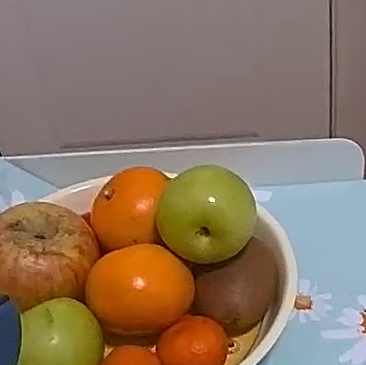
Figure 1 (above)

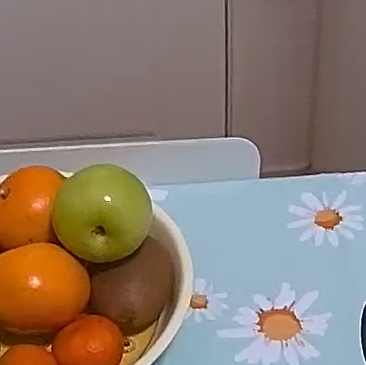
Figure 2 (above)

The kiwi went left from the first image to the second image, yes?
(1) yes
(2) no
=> 1
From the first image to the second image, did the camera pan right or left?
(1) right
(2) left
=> 1
